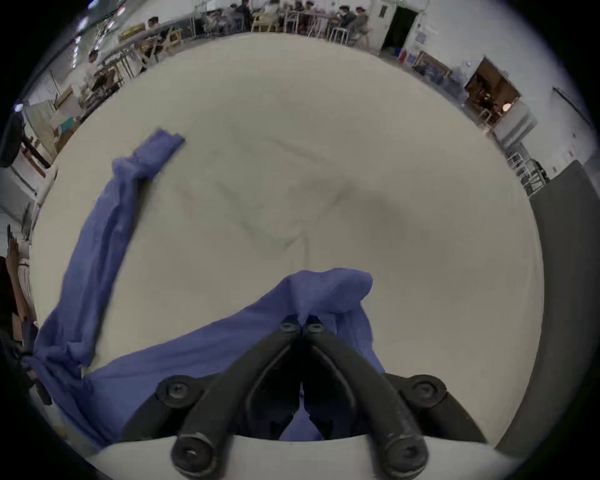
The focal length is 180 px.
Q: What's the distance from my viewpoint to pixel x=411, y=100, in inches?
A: 13.5 in
